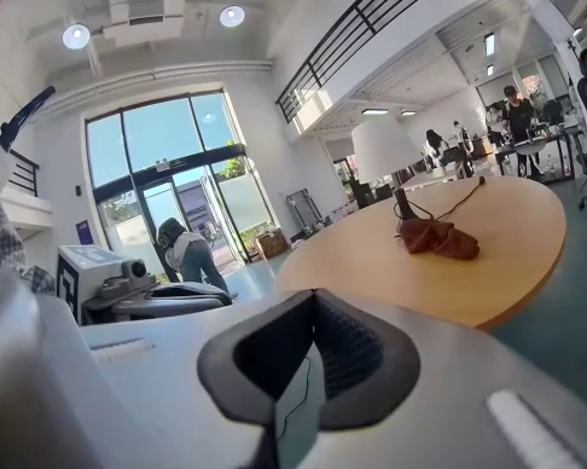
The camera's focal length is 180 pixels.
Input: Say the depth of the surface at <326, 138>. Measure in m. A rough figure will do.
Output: 4.6 m.
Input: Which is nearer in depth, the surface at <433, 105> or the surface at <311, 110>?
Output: The surface at <311, 110>.
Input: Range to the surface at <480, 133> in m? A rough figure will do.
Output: 3.1 m.
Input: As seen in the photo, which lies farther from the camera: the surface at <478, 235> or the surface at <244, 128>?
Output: The surface at <244, 128>.
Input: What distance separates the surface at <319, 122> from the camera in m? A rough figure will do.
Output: 3.5 m.
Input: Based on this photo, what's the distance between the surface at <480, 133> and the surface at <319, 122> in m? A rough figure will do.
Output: 4.9 m.
